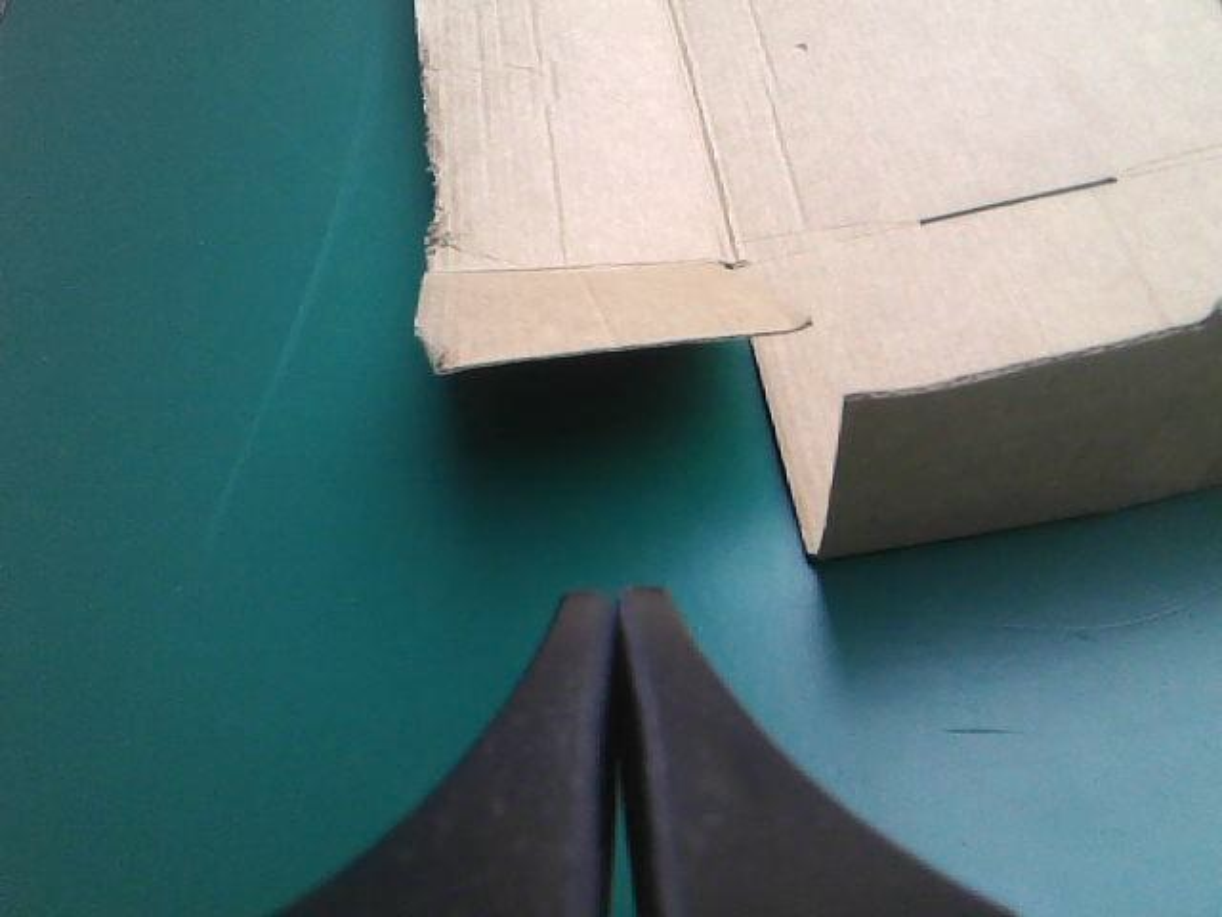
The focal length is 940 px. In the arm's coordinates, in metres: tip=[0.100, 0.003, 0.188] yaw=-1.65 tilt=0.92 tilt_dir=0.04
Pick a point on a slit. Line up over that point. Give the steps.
Slit: at (1110, 180)
Spot straight below the gripper: (699, 809)
Error right in the image ≈ 0.139 m
Error up in the image ≈ 0.173 m
Image right, in the arm's axes = (cos(yaw), sin(yaw)) = (cos(-1.65), sin(-1.65)) = (-0.079, -0.997)
Image up, in the arm's axes = (-sin(yaw), cos(yaw)) = (0.997, -0.079)
Move = error right × image right + error up × image up = 0.139 × (-0.079, -0.997) + 0.173 × (0.997, -0.079) = (0.162, -0.152) m
Target = tip + move = (0.100, 0.003) + (0.162, -0.152) = (0.262, -0.149) m
Length of the move = √(0.162² + (-0.152)²) = 0.222 m
Lined up already (within 0.02 m)? 0.222 ≥ 0.02, so no
